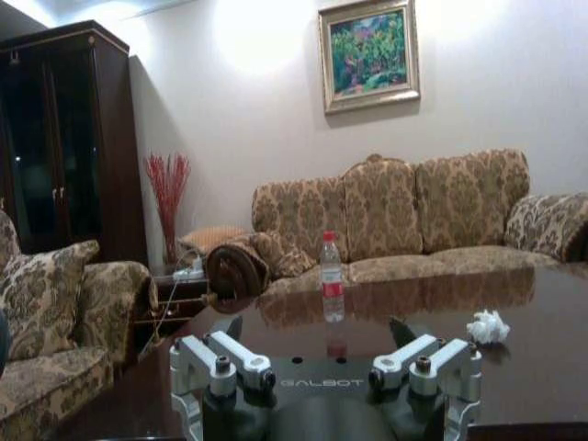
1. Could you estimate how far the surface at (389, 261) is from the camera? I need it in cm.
184.3 cm
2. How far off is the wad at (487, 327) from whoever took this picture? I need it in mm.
630 mm
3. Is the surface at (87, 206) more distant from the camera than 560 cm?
no
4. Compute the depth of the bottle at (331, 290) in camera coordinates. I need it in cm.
87.5 cm
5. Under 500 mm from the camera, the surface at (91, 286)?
no
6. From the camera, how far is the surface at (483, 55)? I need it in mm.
2298 mm
